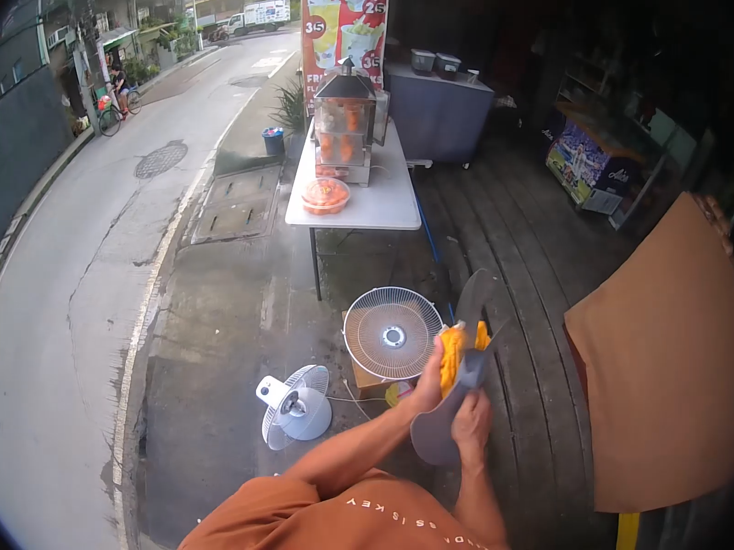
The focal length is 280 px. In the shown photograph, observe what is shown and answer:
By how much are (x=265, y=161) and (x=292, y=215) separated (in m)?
1.924

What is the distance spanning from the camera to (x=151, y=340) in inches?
63.77

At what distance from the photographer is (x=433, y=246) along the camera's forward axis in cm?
203.2

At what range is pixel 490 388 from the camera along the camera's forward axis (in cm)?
141.1

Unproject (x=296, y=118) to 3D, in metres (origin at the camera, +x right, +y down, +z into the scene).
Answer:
(-0.661, -1.497, 2.329)

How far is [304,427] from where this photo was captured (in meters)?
1.159

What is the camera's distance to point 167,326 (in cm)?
166.9

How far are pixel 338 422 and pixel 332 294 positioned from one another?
0.803 meters

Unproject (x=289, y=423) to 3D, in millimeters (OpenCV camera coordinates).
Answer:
(-363, 714, 1180)

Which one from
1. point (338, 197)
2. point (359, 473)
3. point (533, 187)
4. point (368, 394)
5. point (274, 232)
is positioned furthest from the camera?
point (533, 187)

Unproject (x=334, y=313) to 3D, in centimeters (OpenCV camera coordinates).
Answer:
(-19.4, 23.6, 170.3)

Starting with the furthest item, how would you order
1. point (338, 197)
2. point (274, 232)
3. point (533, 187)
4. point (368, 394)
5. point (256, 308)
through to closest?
1. point (533, 187)
2. point (274, 232)
3. point (256, 308)
4. point (368, 394)
5. point (338, 197)

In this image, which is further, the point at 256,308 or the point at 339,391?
the point at 256,308

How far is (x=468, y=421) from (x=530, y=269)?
69.21 inches

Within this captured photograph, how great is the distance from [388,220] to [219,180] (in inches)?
95.58

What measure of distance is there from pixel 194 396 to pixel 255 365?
45.8 centimetres

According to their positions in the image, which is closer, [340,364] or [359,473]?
[359,473]

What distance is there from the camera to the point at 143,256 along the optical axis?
205.8 centimetres

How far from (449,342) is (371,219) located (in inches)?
32.92

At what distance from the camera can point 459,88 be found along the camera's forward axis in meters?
1.837

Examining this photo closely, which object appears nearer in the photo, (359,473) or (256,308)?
(359,473)

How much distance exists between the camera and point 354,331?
1.160 m

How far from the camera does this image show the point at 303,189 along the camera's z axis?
4.074 ft
